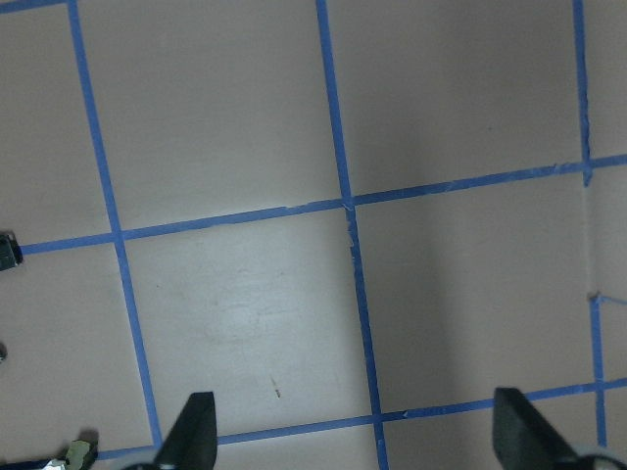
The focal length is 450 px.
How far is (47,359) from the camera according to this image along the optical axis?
0.488 m

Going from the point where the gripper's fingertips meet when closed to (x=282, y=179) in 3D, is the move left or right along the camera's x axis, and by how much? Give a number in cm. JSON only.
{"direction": "left", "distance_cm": 4.6}

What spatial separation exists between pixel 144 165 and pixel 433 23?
1.045 ft

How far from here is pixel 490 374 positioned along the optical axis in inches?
19.22

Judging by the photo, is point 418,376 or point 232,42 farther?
point 418,376

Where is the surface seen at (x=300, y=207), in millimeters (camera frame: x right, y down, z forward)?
(-16, -31, 465)

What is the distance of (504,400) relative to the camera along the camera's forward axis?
137mm

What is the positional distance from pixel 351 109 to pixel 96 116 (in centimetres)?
25.5

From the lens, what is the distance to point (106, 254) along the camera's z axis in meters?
0.473

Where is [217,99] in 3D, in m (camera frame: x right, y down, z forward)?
(-0.097, -0.137, 0.451)

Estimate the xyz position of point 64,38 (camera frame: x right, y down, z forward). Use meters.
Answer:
(-0.247, -0.195, 0.444)

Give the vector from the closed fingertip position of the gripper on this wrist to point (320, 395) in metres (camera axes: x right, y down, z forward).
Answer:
(-0.007, 0.114, 0.332)

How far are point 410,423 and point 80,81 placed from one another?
1.620 ft

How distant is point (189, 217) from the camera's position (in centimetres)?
46.7

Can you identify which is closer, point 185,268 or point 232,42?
point 232,42

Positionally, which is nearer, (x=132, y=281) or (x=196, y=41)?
(x=196, y=41)

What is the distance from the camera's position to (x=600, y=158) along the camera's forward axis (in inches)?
17.97

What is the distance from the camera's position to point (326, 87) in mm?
449

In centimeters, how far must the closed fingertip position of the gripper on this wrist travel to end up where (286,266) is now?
31.7

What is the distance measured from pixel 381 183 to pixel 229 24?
0.706ft

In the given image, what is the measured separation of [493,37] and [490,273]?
0.235m

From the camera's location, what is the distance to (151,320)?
48.2 centimetres

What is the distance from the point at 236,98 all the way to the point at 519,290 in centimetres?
35.1

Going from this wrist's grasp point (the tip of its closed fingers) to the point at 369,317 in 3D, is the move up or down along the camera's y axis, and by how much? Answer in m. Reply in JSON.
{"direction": "down", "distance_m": 0.028}

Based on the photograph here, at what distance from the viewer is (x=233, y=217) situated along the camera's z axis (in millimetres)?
467
